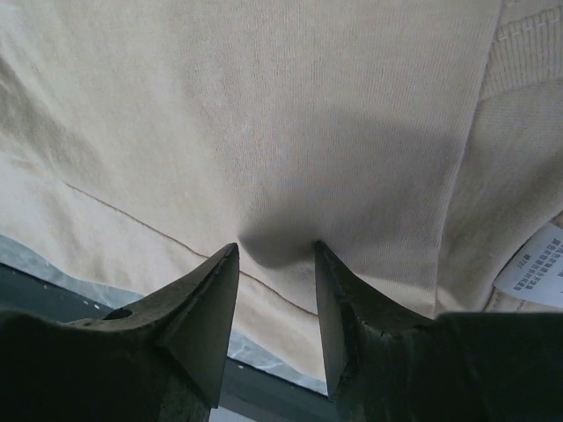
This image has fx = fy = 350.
Query: What depth would a depth sensor at the camera report for pixel (113, 403)?
Result: 53 millimeters.
Query: How far apart, point to point, are pixel (415, 81) and pixel (16, 223)?
Result: 268 millimeters.
Query: camera to pixel (16, 223) distance pls
Result: 236 millimeters.
Query: How far apart are pixel (328, 15) and pixel (201, 209) in real space, point to point?
Result: 104 millimeters.
Query: How far into the scene is pixel (201, 209), counting from the camera?
Result: 165 millimeters.
Query: Give me the direct distance from pixel (113, 403) to pixel (533, 206).
Result: 117 millimeters.
Query: How far is pixel (328, 15) from where the picture was taken?
Result: 92 millimeters.
